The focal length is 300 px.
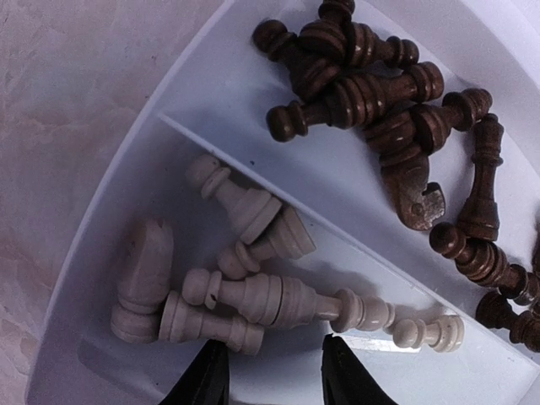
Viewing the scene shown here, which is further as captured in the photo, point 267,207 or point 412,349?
point 412,349

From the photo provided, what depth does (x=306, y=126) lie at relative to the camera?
0.263 ft

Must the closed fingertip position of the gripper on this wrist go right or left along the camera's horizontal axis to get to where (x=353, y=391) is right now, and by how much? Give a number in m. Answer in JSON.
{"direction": "right", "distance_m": 0.018}

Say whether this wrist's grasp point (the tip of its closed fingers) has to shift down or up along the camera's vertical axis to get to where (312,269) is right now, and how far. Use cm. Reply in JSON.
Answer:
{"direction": "up", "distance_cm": 2.9}

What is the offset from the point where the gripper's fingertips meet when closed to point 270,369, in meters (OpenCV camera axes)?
(-0.001, 0.010, 0.003)

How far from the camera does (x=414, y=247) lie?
0.10 m

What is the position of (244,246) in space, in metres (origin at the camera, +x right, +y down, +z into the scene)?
(-0.008, 0.013, 0.086)

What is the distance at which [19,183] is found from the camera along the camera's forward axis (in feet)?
0.28

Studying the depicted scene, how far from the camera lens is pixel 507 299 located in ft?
0.33

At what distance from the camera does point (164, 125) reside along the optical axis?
6.6 cm

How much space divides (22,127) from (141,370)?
0.338 feet

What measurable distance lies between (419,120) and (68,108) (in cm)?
11.6

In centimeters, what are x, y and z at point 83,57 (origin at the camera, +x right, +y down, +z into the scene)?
(-6.7, -5.2, 8.3)

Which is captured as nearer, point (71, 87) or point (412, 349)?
point (71, 87)

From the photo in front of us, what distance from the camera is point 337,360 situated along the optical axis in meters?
0.07

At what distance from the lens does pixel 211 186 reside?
0.08 metres

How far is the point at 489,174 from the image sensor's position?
0.09m

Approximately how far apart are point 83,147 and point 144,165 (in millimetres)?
38

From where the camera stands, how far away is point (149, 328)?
0.08m

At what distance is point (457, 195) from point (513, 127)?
45 millimetres

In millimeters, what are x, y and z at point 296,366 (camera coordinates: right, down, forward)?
(9, 60, 99)

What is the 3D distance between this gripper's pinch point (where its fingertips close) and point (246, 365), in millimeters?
13

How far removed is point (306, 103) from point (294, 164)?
0.02 metres

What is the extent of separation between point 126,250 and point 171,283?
1.8cm
